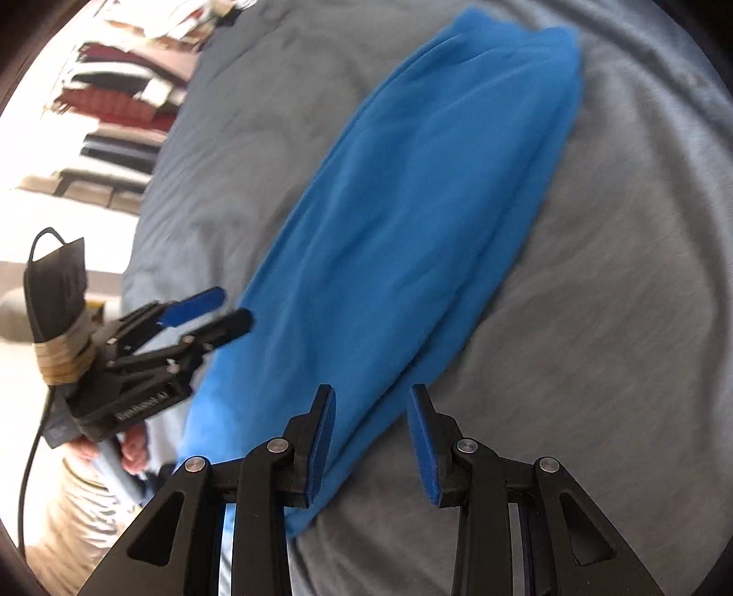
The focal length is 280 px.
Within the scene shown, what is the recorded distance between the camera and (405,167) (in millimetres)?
127

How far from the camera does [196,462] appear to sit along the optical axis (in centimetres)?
6.4

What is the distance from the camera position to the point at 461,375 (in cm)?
12.2

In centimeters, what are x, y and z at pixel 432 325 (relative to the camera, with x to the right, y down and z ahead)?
(2.8, 0.4, 12.6)

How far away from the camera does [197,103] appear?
0.543 meters

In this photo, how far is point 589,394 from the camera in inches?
3.27

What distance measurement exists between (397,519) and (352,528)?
41mm

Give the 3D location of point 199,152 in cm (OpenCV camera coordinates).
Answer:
(-32.2, -30.9, 39.5)

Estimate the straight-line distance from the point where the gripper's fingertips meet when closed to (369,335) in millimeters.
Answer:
32

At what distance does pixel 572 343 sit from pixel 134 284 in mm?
1132

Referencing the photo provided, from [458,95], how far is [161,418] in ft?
2.221

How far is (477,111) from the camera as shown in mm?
106

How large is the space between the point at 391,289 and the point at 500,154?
3.31 inches

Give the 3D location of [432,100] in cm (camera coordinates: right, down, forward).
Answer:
(3.4, -11.9, 12.0)

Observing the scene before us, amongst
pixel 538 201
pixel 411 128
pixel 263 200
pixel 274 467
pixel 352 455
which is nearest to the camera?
pixel 274 467

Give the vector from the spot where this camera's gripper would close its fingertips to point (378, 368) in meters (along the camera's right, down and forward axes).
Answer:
(0.003, -0.010, 0.013)

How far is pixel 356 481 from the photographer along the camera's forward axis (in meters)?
0.151

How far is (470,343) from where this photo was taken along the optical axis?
0.392 feet

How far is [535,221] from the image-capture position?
10.0 centimetres

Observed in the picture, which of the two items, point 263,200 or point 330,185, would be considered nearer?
point 330,185

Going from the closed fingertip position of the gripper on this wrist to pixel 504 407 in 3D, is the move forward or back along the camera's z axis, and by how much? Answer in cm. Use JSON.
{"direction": "back", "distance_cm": 2.3}

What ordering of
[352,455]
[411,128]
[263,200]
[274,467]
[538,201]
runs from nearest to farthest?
[274,467]
[538,201]
[411,128]
[352,455]
[263,200]

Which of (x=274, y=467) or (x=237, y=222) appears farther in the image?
(x=237, y=222)

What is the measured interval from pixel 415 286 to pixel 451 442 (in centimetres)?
7.5

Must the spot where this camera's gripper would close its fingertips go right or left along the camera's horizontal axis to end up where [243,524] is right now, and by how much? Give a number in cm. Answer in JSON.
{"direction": "left", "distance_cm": 2.9}

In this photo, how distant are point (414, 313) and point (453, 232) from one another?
0.041 meters

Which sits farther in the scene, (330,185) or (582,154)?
(330,185)
